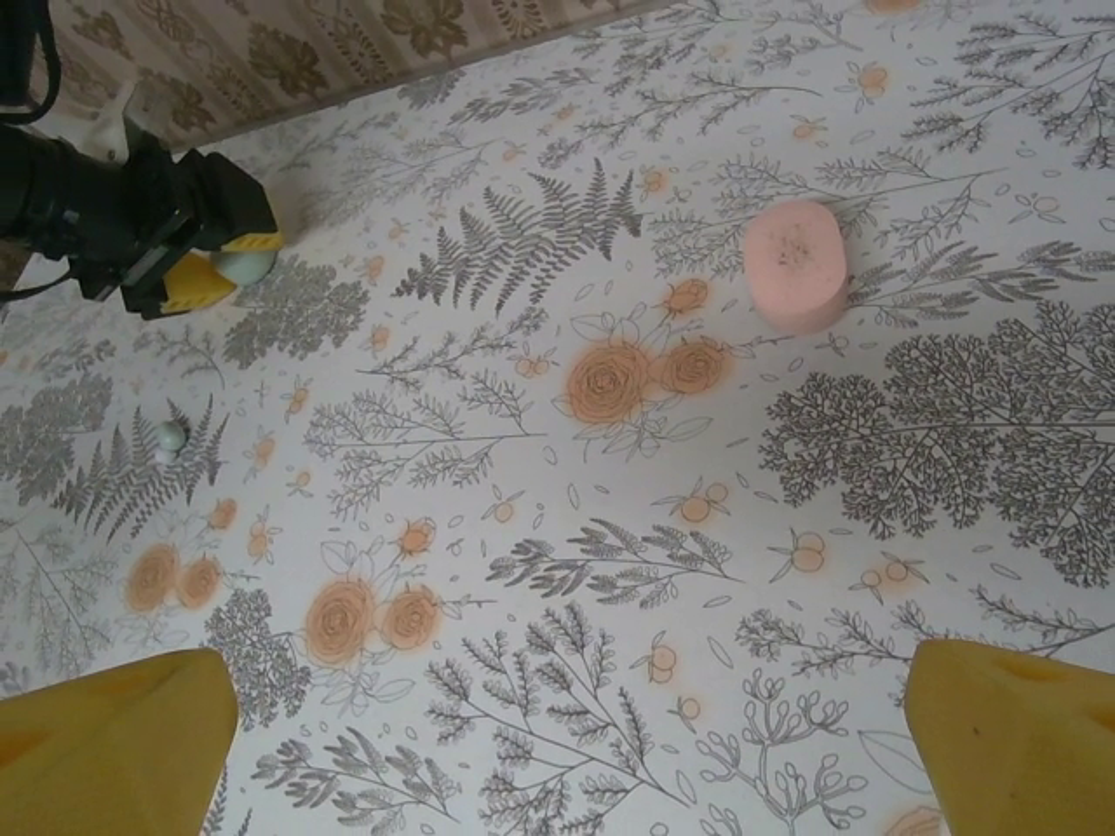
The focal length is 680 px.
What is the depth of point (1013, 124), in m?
0.297
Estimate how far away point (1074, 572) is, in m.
0.220
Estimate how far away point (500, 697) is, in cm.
27.9
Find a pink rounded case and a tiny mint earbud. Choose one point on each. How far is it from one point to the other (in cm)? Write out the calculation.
Pink rounded case: pixel (793, 262), depth ≈ 28.0 cm
Tiny mint earbud: pixel (168, 438), depth ≈ 42.3 cm
Offset in the image plane ≈ 35.1 cm
Depth offset = 42.3 - 28.0 = 14.3 cm
Straight-line distance = √(offset in the image plane² + depth offset²) = √(35.1² + 14.3²) = 37.9 cm
